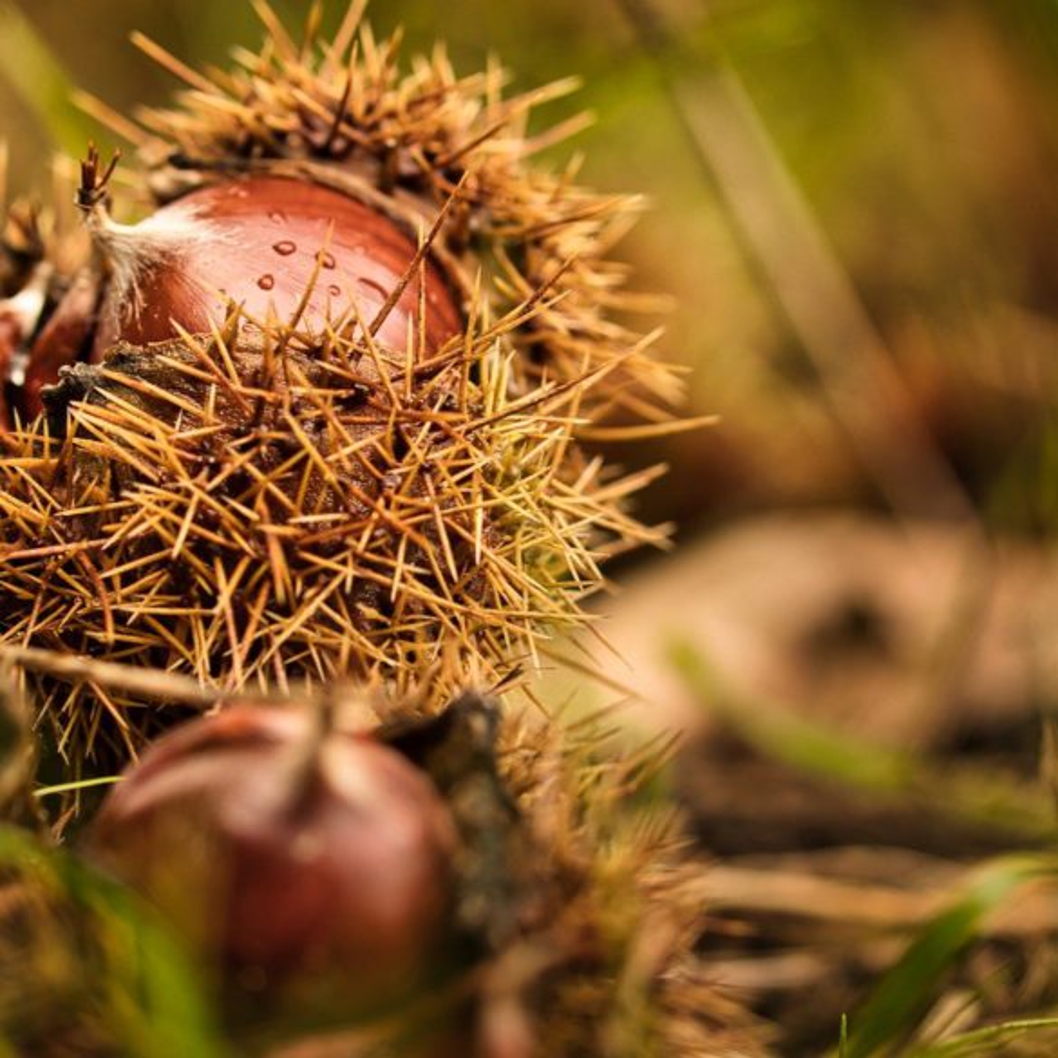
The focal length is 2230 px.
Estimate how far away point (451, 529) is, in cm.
18.2
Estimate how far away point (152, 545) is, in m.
0.178
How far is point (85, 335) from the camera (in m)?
0.193
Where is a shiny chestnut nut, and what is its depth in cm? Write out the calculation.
Position in the image: (263, 266)
Endpoints: (100, 255), (443, 277)
Apparent size = sqrt((443 - 100)^2 + (277 - 255)^2) = 344 px
True size: about 2.9 cm
Depth = focal length * true size / apparent size = 2230 * 2.9 / 344 = 18.8 cm
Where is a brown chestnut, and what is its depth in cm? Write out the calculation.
Position in the image: (290, 856)
Endpoints: (127, 776), (445, 932)
Apparent size = sqrt((445 - 127)^2 + (932 - 776)^2) = 354 px
True size: about 2.3 cm
Depth = focal length * true size / apparent size = 2230 * 2.3 / 354 = 14.5 cm
